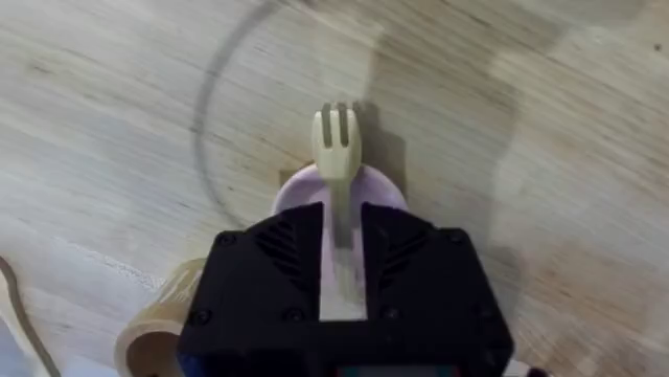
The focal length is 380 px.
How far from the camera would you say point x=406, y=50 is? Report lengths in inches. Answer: Maybe 7.6 in.
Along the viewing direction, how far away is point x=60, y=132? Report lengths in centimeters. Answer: Estimated at 22.2 cm.
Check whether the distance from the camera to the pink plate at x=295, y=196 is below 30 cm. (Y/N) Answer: Y.
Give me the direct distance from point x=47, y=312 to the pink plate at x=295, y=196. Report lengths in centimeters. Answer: 20.2 cm
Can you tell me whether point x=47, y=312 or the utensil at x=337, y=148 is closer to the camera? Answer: The utensil at x=337, y=148 is closer.
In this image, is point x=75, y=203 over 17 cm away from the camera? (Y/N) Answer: Y.
